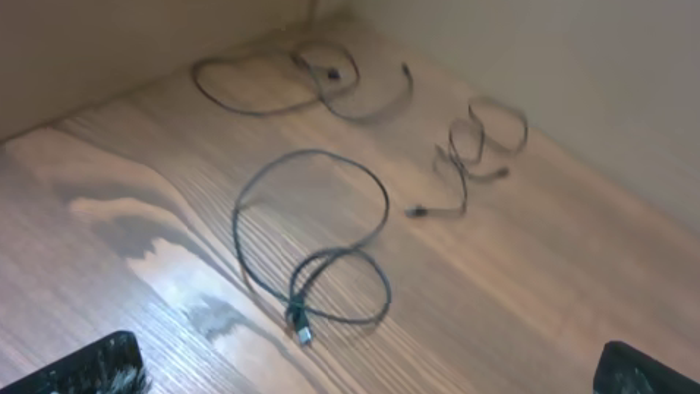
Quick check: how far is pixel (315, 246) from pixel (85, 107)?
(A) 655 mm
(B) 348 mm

(B)

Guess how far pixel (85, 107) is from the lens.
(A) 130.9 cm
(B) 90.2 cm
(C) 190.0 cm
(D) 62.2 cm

(D)

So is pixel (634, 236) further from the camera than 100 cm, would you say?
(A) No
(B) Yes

(A)

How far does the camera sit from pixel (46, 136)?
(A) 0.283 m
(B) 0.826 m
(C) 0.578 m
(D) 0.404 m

(C)

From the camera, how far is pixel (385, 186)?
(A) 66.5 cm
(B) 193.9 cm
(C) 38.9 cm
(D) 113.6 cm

(A)

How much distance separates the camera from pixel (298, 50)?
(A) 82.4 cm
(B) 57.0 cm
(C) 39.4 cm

(A)

